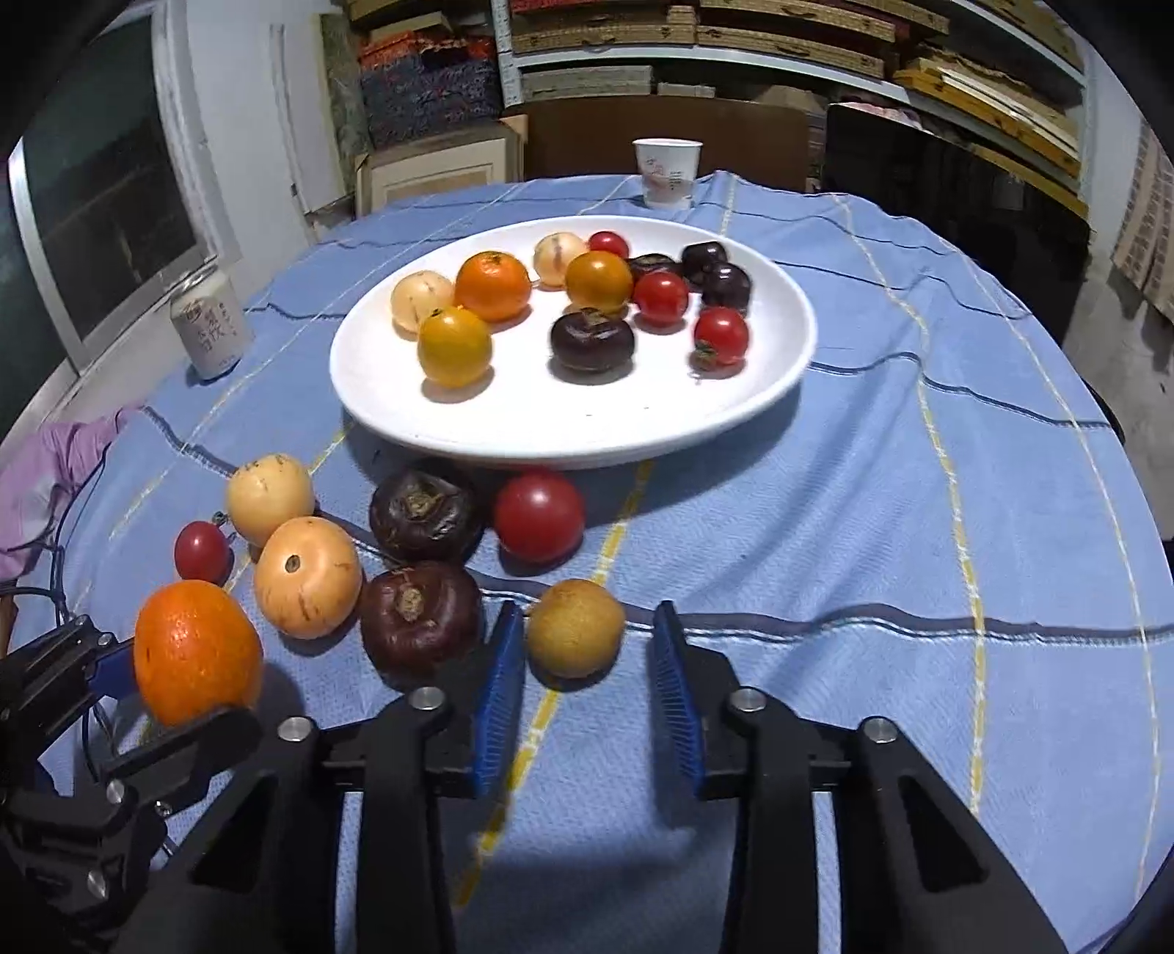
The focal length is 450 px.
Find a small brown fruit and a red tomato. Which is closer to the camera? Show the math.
Small brown fruit: at (575, 628), depth ≈ 11.8 cm
Red tomato: at (538, 515), depth ≈ 14.4 cm
Depths: 11.8 < 14.4
Closer to the camera: small brown fruit
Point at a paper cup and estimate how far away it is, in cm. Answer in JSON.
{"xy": [665, 172], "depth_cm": 39.1}
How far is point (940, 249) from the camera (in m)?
0.373
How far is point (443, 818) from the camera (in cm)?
10.2
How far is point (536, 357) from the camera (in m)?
0.226
